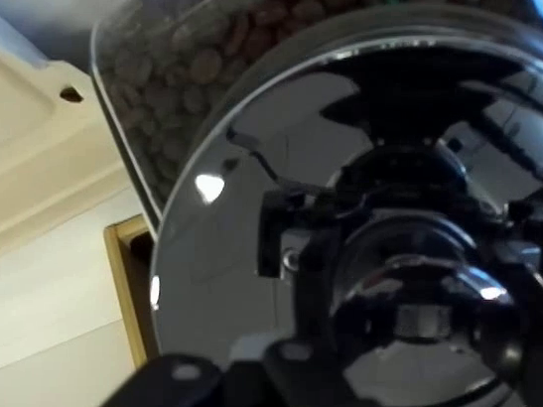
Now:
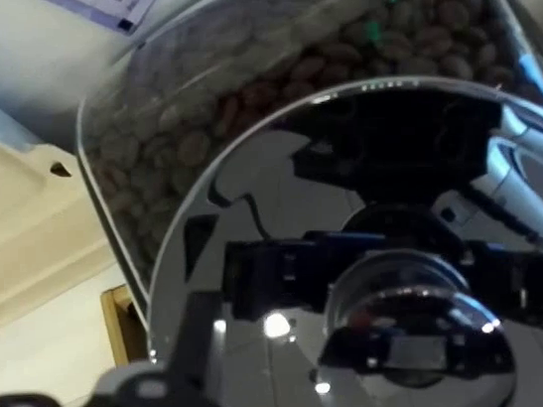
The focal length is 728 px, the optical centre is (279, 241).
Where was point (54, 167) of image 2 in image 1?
[64, 91]
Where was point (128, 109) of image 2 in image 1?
[141, 29]
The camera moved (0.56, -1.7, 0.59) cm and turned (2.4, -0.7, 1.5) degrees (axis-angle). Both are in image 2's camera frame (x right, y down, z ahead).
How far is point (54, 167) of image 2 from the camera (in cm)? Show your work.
In image 1: (64, 91)
Lens distortion: small
Without the rotation = (64, 91) rotated by (-2.4, 0.7, -1.5) degrees = (72, 128)
Parallax in y = 128 − 167 = -39 px
Pixels from centre = 128 − 241 = -113 px
Depth = (focal length × move down − pixels from centre × move ahead) / parallax = (728 × (-1.7) − (-113) × 0.59) / (-39) = (-1237.6 − (-66.67)) / (-39) = -1170.93 / (-39) = 30.0 cm
